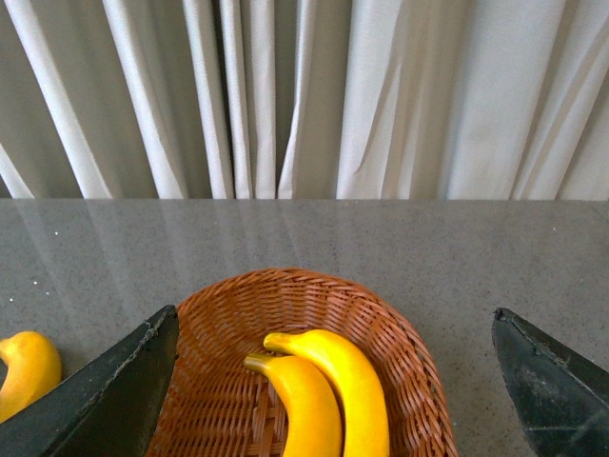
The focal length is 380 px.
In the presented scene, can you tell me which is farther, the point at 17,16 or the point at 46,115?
the point at 46,115

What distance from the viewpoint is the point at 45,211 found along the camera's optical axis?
0.617 metres

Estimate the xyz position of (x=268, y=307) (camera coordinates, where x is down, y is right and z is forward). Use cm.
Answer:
(7.4, -3.6, 37.5)

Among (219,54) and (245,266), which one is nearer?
(245,266)

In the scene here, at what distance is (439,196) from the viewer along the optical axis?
2.138 feet

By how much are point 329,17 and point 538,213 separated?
1.430 ft

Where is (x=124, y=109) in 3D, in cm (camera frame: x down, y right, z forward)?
(-19.6, -28.6, 59.6)

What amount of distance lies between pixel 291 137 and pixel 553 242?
40.4cm

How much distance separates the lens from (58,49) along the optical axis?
52.1 cm

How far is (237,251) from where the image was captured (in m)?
0.518

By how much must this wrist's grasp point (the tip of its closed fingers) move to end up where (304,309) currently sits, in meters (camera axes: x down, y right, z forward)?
(0.054, -0.008, 0.276)

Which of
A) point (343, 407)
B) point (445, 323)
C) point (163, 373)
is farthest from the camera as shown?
point (445, 323)

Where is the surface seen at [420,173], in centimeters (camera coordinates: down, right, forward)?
(-9.7, 19.0, 62.4)

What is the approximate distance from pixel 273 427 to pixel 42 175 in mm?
611

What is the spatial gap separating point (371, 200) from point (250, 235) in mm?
218

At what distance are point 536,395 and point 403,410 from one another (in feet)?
0.742

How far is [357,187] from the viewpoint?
2.040 ft

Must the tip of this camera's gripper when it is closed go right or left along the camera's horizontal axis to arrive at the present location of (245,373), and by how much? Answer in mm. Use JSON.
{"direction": "left", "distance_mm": 62}

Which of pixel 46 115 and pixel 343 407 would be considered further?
pixel 46 115

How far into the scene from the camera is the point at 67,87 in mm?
542

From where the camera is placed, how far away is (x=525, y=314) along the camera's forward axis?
414mm

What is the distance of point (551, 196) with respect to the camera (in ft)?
2.035

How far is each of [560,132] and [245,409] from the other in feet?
1.873

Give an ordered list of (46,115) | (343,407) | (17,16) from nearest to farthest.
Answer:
1. (343,407)
2. (17,16)
3. (46,115)

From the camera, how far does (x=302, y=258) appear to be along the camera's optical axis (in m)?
0.504

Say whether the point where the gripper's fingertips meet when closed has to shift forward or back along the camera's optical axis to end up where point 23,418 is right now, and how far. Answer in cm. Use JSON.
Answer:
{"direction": "back", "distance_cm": 3.9}

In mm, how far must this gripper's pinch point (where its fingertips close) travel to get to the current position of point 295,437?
192
